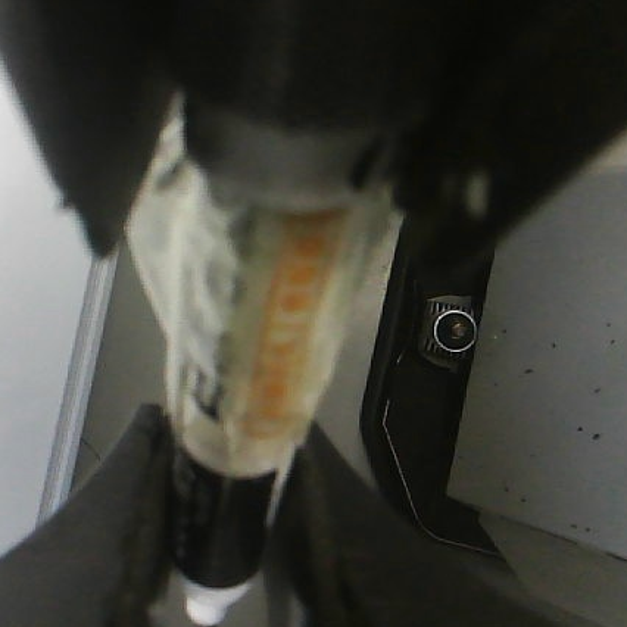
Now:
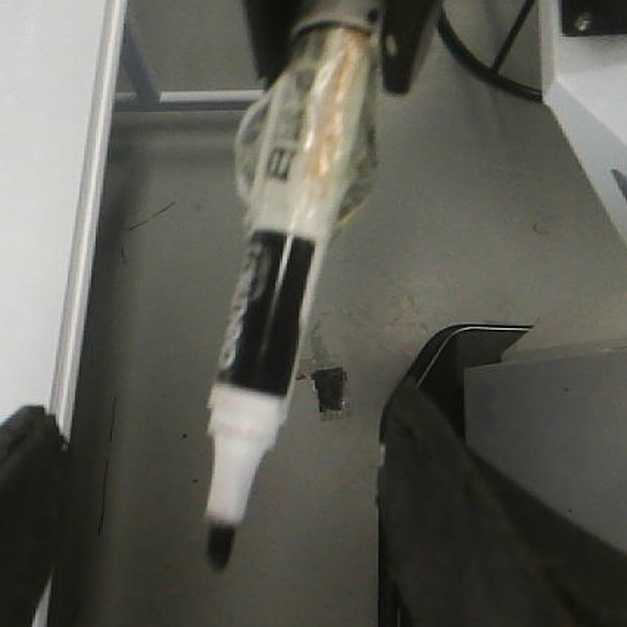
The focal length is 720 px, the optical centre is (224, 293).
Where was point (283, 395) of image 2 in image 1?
moved
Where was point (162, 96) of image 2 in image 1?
out of view
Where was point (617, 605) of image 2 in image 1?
on the gripper
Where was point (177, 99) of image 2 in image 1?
out of view
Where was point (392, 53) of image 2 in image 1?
moved
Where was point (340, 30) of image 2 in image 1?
moved
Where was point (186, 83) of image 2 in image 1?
out of view
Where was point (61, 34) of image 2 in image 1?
out of view
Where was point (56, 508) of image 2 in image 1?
on the gripper
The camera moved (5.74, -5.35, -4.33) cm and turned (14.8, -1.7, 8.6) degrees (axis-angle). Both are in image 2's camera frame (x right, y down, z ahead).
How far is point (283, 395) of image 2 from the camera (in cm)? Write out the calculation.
In image 1: it moved, so can't triangulate
Depth by eye: about 12.5 cm
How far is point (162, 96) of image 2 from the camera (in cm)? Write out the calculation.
In image 1: out of view, so can't triangulate
Depth by eye: about 114.9 cm
